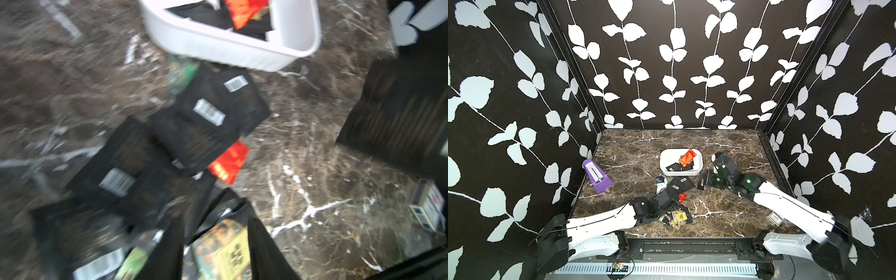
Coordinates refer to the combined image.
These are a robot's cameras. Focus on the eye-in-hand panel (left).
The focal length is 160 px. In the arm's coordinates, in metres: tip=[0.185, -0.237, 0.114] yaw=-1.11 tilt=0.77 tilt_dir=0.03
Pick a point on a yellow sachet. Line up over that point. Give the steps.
Yellow sachet: pixel (232, 252)
Going straight down, the gripper lands at: (190, 202)
Gap right in the image ≈ 0.048 m
Gap up in the image ≈ -0.053 m
Image right, in the arm's axes = (cos(yaw), sin(yaw)) = (cos(-1.11), sin(-1.11)) = (0.445, -0.896)
Image up, in the arm's axes = (-sin(yaw), cos(yaw)) = (0.896, 0.445)
Move = gap right × image right + gap up × image up = 0.048 × (0.445, -0.896) + (-0.053) × (0.896, 0.445) = (-0.026, -0.067) m
Goal = tip + move = (0.185, -0.237) + (-0.026, -0.067) = (0.159, -0.304) m
Length of the move = √((-0.026)² + (-0.067)²) = 0.072 m
Already lined up (within 0.02 m)? 0.072 ≥ 0.02, so no
